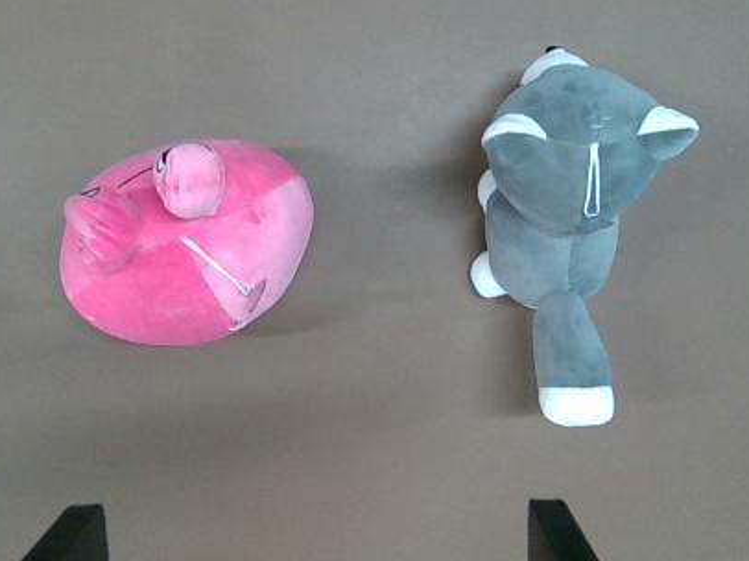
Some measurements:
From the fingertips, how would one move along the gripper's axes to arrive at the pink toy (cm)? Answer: 10.2 cm to the left / 1.5 cm up / 30.8 cm forward
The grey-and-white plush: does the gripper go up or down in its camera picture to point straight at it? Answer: Up
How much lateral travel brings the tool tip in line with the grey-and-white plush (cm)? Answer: 15.2 cm to the right
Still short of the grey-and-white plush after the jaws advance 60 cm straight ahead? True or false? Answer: False
